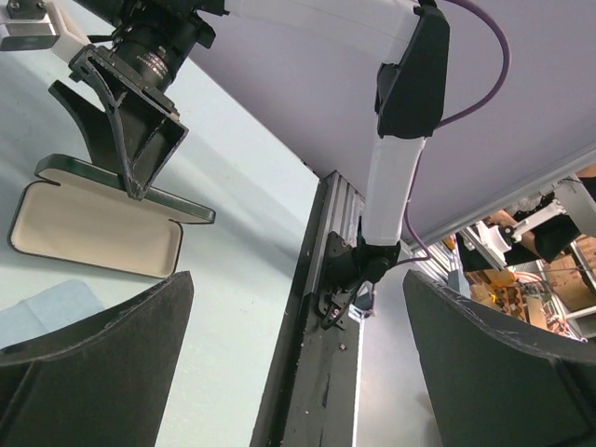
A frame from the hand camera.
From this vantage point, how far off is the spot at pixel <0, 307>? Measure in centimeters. ~31.3 cm
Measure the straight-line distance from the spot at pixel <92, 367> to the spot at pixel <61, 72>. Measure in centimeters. ~53.9 cm
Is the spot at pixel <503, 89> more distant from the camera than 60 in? no
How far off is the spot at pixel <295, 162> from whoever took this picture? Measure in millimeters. ~790 mm
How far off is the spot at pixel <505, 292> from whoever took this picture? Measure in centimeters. ~369.6 cm
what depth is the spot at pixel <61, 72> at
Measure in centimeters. ~47.8 cm
